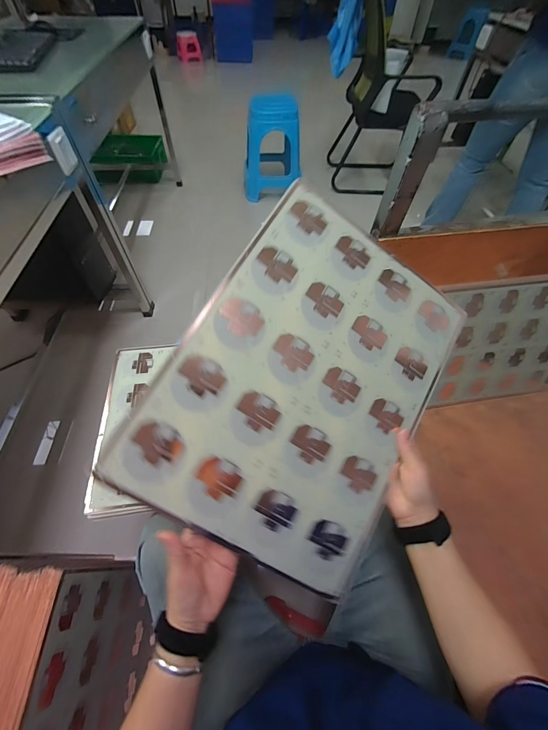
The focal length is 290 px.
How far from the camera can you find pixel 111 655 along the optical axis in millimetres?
523

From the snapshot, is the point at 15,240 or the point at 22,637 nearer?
the point at 22,637

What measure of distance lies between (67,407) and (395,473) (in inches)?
43.56

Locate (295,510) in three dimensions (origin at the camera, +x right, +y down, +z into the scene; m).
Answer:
(0.026, 0.178, 0.354)

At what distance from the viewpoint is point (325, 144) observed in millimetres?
2049

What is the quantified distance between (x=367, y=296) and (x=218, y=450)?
289 mm

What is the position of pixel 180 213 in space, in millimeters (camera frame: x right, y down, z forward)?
(-608, -988, 1889)

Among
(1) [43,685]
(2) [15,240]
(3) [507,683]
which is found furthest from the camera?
(2) [15,240]

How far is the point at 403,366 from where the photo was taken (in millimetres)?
417

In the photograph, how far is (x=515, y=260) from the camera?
2.054ft

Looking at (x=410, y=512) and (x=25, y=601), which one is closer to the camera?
(x=410, y=512)

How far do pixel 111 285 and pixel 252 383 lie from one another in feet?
3.663

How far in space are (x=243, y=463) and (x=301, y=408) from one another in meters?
0.098

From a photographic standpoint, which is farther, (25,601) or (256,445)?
(25,601)

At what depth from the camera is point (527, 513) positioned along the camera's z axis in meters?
0.617

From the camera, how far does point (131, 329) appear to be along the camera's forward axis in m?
1.235

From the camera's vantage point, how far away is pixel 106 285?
3.920 ft

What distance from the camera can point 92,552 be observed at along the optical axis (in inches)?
30.89

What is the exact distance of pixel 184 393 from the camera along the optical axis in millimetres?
332

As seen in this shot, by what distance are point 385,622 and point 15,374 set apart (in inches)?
61.12

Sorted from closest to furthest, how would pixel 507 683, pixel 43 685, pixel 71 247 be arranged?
1. pixel 507 683
2. pixel 43 685
3. pixel 71 247

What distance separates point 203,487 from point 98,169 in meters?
2.022

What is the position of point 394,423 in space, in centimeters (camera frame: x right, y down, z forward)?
(16.7, 8.1, 40.4)
